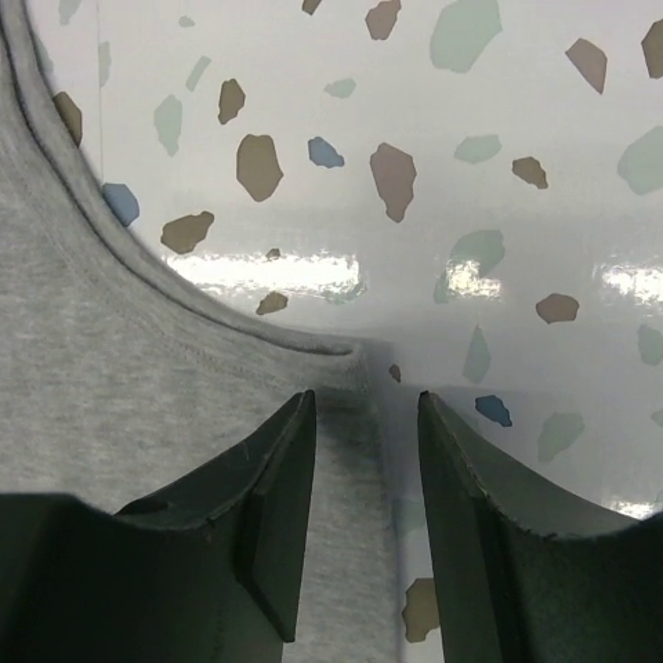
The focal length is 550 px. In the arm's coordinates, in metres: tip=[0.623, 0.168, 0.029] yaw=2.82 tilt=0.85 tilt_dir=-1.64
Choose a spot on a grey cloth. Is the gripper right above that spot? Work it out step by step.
Grey cloth: at (78, 369)
Where the gripper would land: (370, 402)
Offset right in the image ≈ -0.097 m
Offset up in the image ≈ 0.007 m
Image right, in the arm's axes = (cos(yaw), sin(yaw)) = (cos(2.82), sin(2.82)) = (-0.949, 0.316)
Image up, in the arm's axes = (-sin(yaw), cos(yaw)) = (-0.316, -0.949)
Move = offset right × image right + offset up × image up = -0.097 × (-0.949, 0.316) + 0.007 × (-0.316, -0.949) = (0.090, -0.037) m
Target = tip + move = (0.623, 0.168) + (0.090, -0.037) = (0.713, 0.131) m
Length of the move = √(0.090² + (-0.037)²) = 0.097 m
Lined up (within 0.02 m)? 0.097 ≥ 0.02, so no
